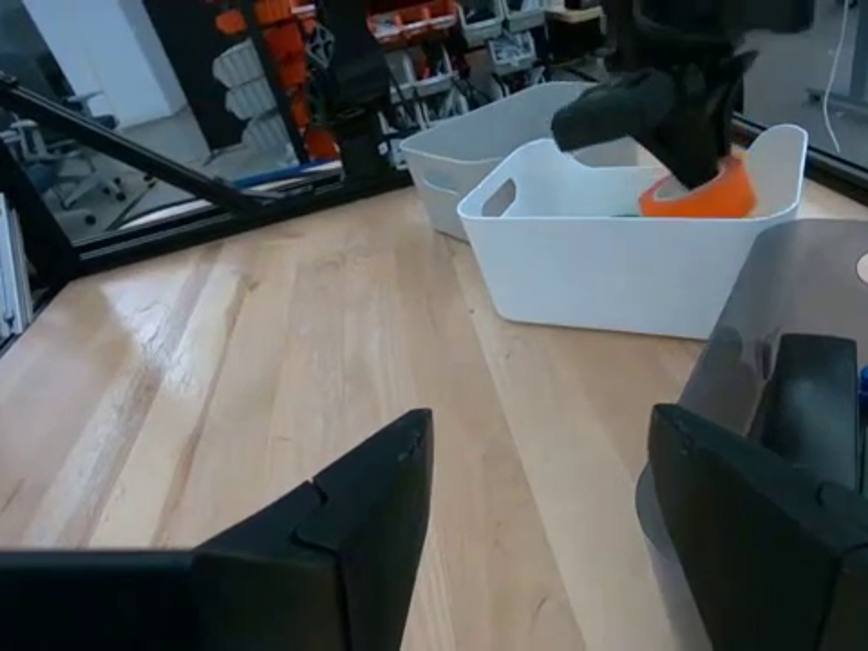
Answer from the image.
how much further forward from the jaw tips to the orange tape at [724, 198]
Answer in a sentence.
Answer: Along the tool axis, the orange tape at [724, 198] sits beyond the tool tip by 24.5 centimetres.
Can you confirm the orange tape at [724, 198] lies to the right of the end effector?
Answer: yes
